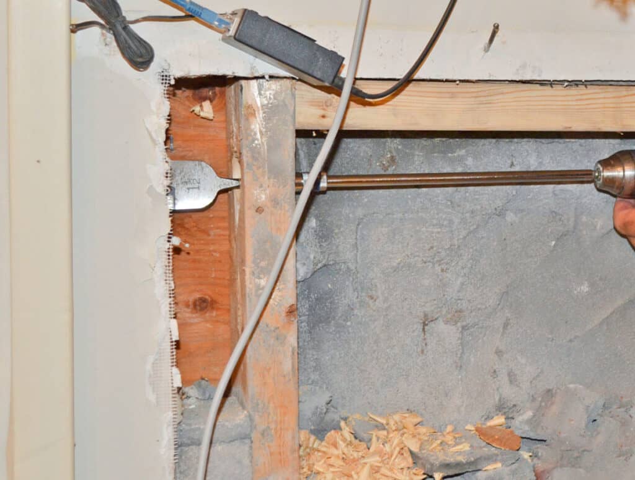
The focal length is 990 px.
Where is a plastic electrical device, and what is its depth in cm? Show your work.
Position in the image: (283, 47)
Opposite edges: (232, 24), (339, 72)
Size in pixels = sqrt((339 - 232)^2 + (72 - 24)^2) = 117 px
Actual size ≈ 9.3 cm
Depth = focal length * actual size / size in pixels = 990 * 9.3 / 117 = 78.7 cm
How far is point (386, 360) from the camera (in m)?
1.010
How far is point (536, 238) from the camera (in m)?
1.024
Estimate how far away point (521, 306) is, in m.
1.028
